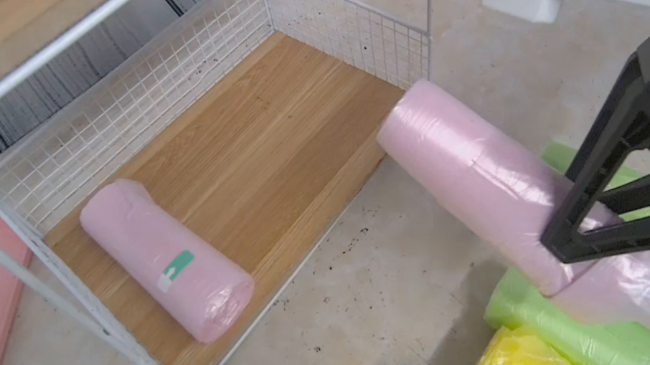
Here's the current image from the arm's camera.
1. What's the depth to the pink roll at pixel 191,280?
307 mm.
